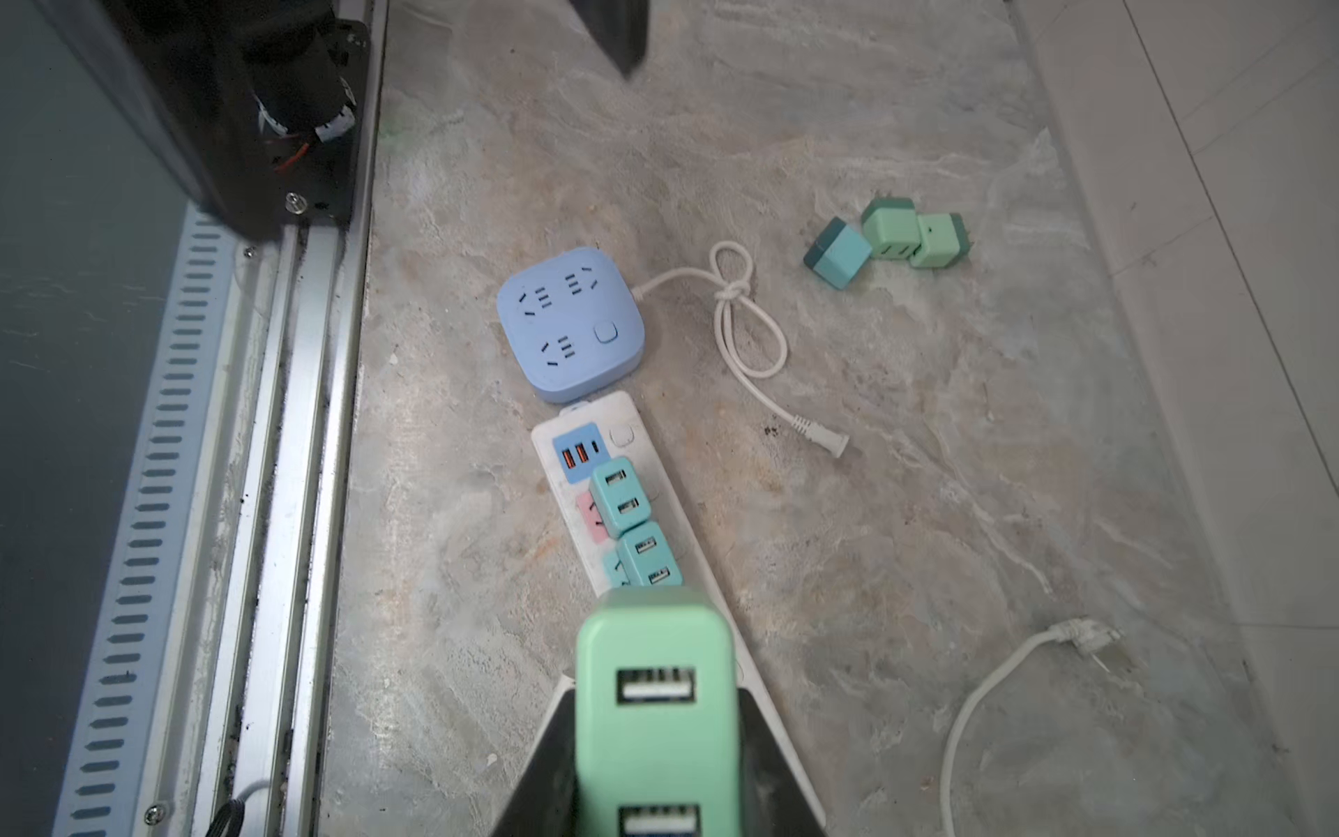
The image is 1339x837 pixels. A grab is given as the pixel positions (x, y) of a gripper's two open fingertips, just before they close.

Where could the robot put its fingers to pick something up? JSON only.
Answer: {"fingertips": [[804, 237], [861, 283]]}

